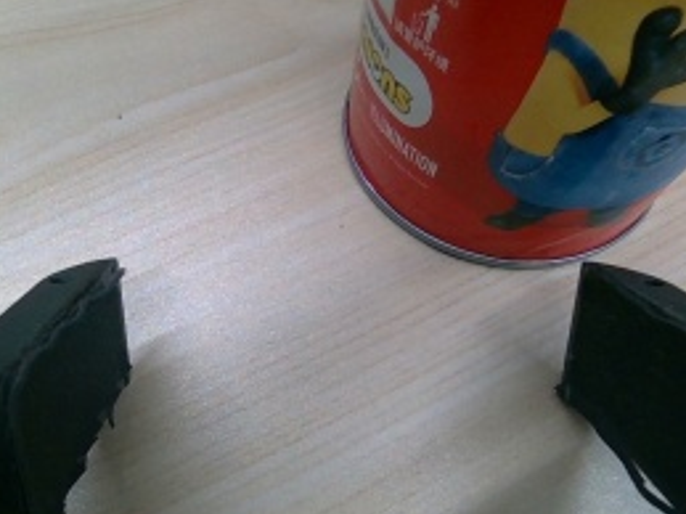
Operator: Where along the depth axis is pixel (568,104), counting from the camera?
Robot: It's about 0.078 m away.
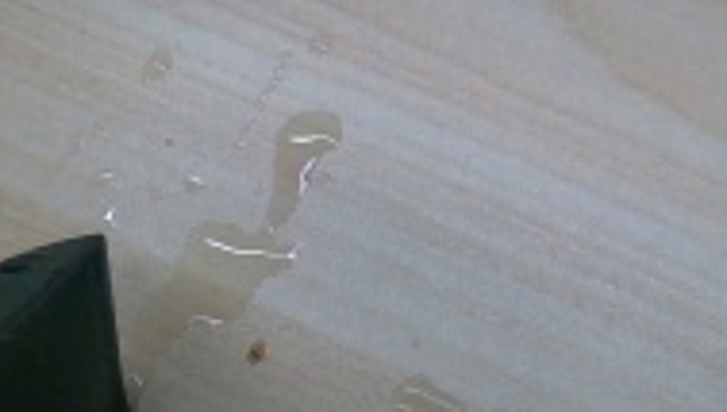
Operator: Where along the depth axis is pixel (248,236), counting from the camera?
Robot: It's about 0.112 m away.
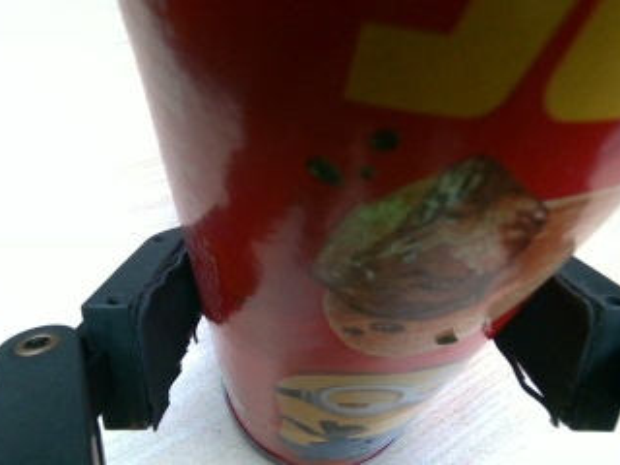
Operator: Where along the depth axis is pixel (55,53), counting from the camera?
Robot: It's about 0.264 m away.
